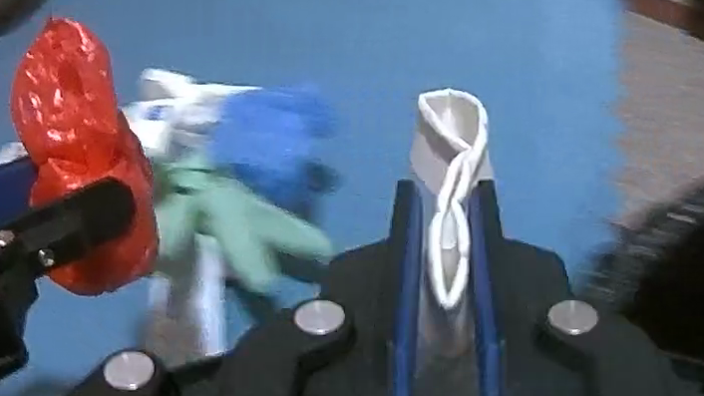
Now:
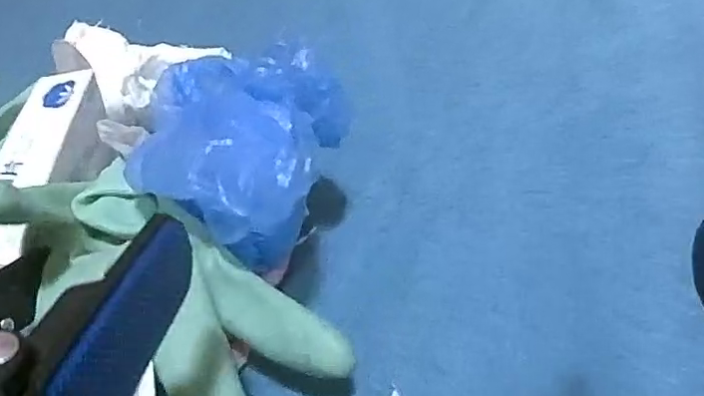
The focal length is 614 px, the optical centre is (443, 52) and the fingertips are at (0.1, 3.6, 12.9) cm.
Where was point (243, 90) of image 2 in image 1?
[271, 106]
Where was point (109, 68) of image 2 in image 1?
[181, 98]
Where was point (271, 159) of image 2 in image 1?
[287, 145]
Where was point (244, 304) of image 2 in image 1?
[275, 224]
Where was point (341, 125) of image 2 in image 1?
[334, 126]
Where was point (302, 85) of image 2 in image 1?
[309, 102]
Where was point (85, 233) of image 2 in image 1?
[172, 189]
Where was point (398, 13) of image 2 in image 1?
[377, 62]
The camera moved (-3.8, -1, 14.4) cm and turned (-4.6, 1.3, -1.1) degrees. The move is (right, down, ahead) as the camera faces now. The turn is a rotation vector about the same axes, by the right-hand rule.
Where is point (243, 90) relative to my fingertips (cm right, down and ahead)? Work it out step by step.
Match in image 1: (271, 106)
Lens distortion: too large to triangulate
Depth: about 20.5 cm
Right of the camera: about -7.0 cm
Down from the camera: about 1.3 cm
Offset = (right, down, depth) - fingertips = (-7.0, 1.3, 20.5) - (0.1, 3.6, 12.9) = (-7.1, -2.3, 7.6) cm
Between the fingers? no
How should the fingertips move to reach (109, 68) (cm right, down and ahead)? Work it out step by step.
Match in image 1: (181, 98)
Lens distortion: too large to triangulate
Depth: about 26.4 cm
Right of the camera: about -16.1 cm
Down from the camera: about 0.8 cm
Offset = (right, down, depth) - fingertips = (-16.1, 0.8, 26.4) - (0.1, 3.6, 12.9) = (-16.2, -2.8, 13.5) cm
Between the fingers? no
